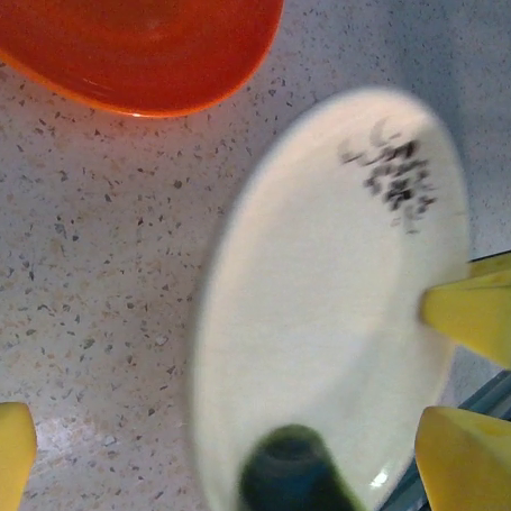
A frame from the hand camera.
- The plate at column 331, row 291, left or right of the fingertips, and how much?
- right: 1.5 inches
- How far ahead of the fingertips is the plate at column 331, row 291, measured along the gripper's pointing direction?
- 2.7 inches
